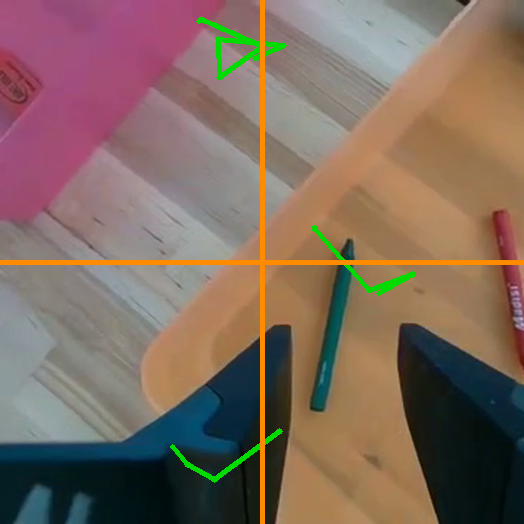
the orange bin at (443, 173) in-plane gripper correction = Right by 6 cm, up by 1 cm
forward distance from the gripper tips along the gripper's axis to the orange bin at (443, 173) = 16 cm
